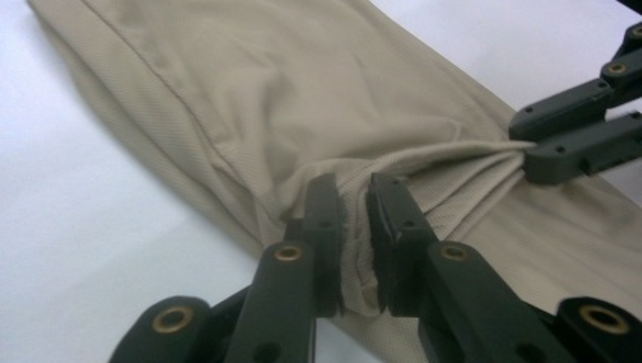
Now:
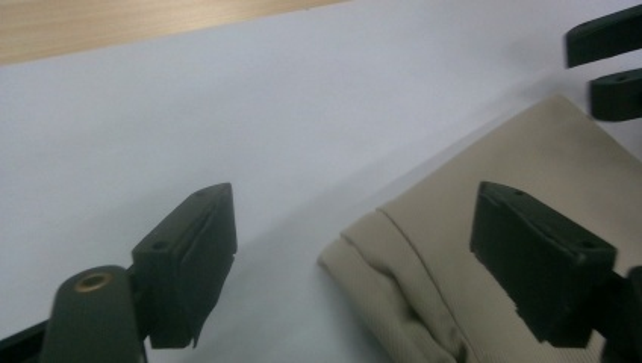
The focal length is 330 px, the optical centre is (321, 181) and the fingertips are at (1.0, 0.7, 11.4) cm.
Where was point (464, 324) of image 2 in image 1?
[304, 226]
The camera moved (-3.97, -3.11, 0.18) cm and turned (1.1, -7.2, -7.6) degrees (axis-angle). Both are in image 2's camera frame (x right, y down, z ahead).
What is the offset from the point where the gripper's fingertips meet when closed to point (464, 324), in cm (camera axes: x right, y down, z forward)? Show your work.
Same point in image 1: (304, 226)
Lens distortion: small
Corrected for the turn = (304, 226) rotated by (-1.1, 7.2, 7.6) degrees = (339, 233)
Parallax in x = 339 − 464 = -125 px
Pixels from centre = 339 − 321 = 18 px
Depth = (focal length × move right − pixels from centre × move ahead) / parallax = (330 × (-3.97) − 18 × 0.18) / (-125) = (-1310.1 − 3.24) / (-125) = -1313.34 / (-125) = 10.5 cm
Right of the camera = (x − centre x) × depth / focal length = (464 − 321) × 10.5 / 330 = 4.5 cm
Down from the camera = (y − centre y) × depth / focal length = (324 − 181) × 10.5 / 330 = 4.5 cm
Offset = (right, down, depth) − fingertips = (4.5, 4.5, 10.5) − (1.0, 0.7, 11.4) = (3.5, 3.8, -0.9) cm
Between the fingers? no
